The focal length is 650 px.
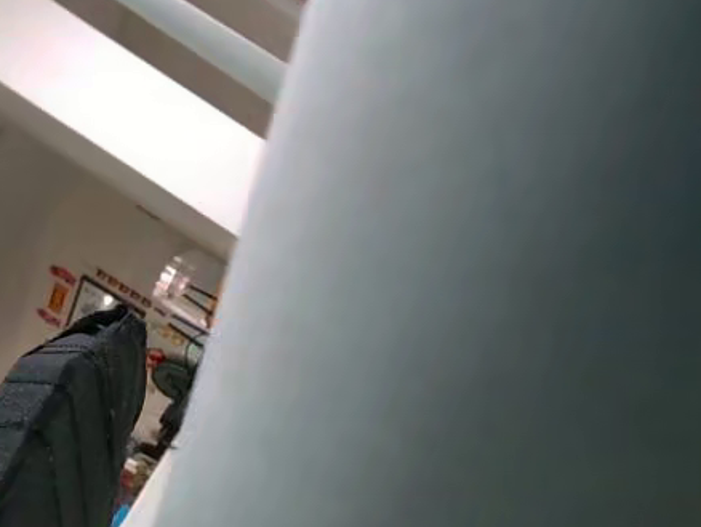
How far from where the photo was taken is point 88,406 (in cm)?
7.9

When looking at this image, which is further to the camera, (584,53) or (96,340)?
(96,340)

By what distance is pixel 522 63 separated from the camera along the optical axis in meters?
0.066

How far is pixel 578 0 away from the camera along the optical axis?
2.51 inches

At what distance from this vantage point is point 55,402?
7.2 centimetres

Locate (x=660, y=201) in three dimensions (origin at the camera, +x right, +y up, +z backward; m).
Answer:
(0.029, 0.006, -0.065)

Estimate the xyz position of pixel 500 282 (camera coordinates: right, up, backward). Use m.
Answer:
(0.015, -0.002, -0.068)

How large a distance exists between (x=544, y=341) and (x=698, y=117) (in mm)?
25

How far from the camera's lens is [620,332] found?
0.223 feet

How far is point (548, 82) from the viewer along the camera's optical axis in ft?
0.211

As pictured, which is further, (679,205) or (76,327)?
(76,327)

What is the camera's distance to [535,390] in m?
0.070

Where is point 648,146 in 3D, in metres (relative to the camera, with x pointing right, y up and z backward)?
(0.027, 0.011, -0.063)

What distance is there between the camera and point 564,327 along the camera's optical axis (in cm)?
6.8

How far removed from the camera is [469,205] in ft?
0.226

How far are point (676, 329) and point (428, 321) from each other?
0.97 inches

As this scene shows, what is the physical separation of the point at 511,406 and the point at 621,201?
23 millimetres

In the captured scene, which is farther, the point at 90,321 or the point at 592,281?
the point at 90,321

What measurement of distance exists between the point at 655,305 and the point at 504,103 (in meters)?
0.025
